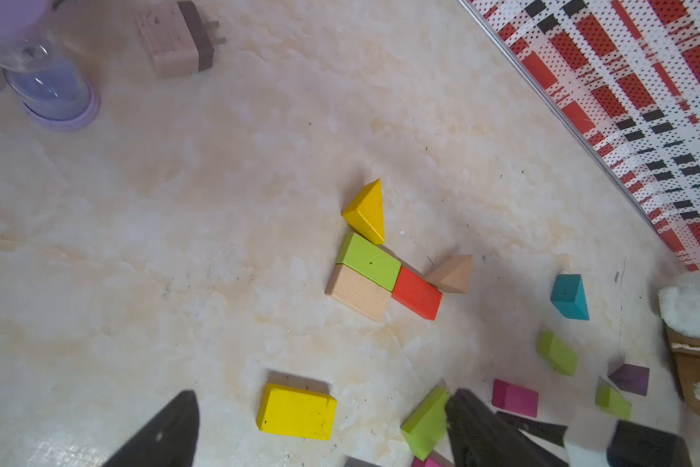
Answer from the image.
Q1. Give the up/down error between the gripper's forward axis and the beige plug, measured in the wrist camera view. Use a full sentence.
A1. In the eye-in-hand camera, the up/down gap between the gripper's aim and the beige plug is 4.1 inches up.

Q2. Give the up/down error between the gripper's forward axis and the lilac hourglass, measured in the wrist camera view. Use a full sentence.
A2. In the eye-in-hand camera, the up/down gap between the gripper's aim and the lilac hourglass is 3.7 inches up.

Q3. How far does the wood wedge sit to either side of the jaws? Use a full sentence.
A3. The side-to-side move that centers the gripper on the wood wedge is 5.1 inches to the right.

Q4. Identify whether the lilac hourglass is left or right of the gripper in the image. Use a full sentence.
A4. With respect to the fingers, the lilac hourglass is located on the left.

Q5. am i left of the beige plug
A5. no

